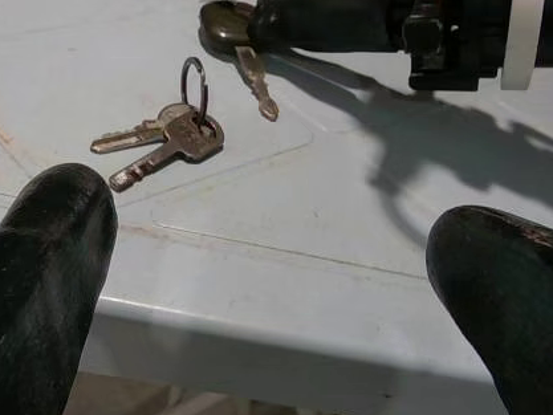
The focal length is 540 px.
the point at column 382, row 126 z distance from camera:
9.3 inches
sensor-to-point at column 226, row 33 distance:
9.6 inches
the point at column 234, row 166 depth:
7.7 inches
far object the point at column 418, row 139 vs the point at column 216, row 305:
the point at column 418, row 139
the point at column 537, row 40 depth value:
7.6 inches
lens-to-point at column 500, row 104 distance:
10.9 inches
